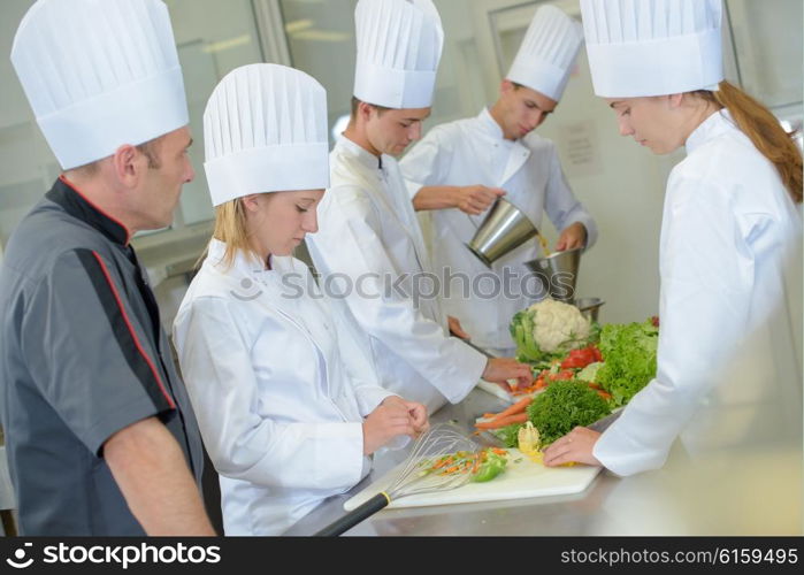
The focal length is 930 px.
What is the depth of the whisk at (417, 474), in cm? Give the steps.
Edges: (328, 537), (451, 424)
Real size ≈ 28.0 cm
Apparent size = √((451 - 328)² + (537 - 424)²) = 167 px
Depth = focal length · real size / apparent size = 930 · 28.0 / 167 = 155.9 cm
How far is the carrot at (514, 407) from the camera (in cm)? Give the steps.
Edges: (497, 417), (528, 396)
Real size ≈ 7.5 cm
Apparent size = √((528 - 497)² + (417 - 396)²) = 37 px
Depth = focal length · real size / apparent size = 930 · 7.5 / 37 = 188.5 cm
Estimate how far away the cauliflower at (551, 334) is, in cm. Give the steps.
Edges: (515, 344), (590, 319)
Real size ≈ 19.3 cm
Apparent size = √((590 - 515)² + (344 - 319)²) = 79 px
Depth = focal length · real size / apparent size = 930 · 19.3 / 79 = 227.2 cm
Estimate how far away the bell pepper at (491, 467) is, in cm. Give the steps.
Edges: (475, 467), (507, 467)
Real size ≈ 5.1 cm
Apparent size = 507 - 475 = 32 px
Depth = focal length · real size / apparent size = 930 · 5.1 / 32 = 148.2 cm
